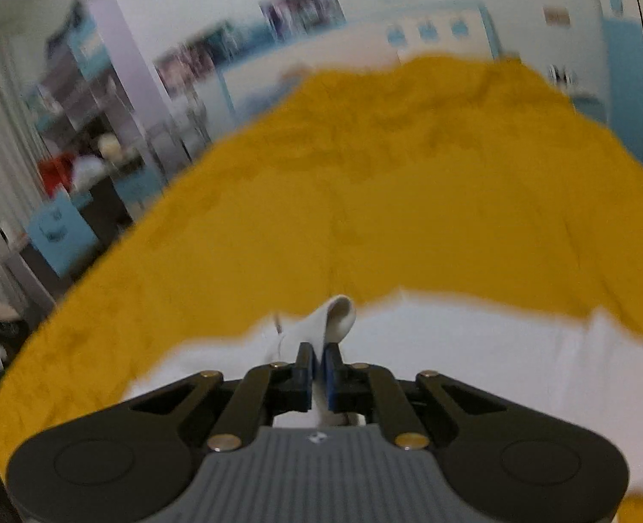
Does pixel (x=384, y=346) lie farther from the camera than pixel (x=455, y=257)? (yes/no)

no

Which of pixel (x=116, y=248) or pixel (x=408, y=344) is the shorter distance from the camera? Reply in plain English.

Pixel (x=116, y=248) and pixel (x=408, y=344) differ in depth, and the closer of them is pixel (x=408, y=344).

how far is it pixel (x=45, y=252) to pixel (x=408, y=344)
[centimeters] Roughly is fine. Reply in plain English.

Pixel (x=45, y=252) and pixel (x=408, y=344) are 203 cm apart.

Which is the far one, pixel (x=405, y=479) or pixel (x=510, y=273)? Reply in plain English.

Of pixel (x=405, y=479) and pixel (x=510, y=273), the more distant from the viewpoint is pixel (x=510, y=273).

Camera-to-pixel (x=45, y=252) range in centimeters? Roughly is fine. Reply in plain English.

The z-distance from the camera to pixel (x=45, y=252) is 136 cm.

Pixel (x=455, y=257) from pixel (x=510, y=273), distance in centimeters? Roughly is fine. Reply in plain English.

The vector from pixel (x=455, y=257) to pixel (x=510, y=273) has a length of 8 cm.

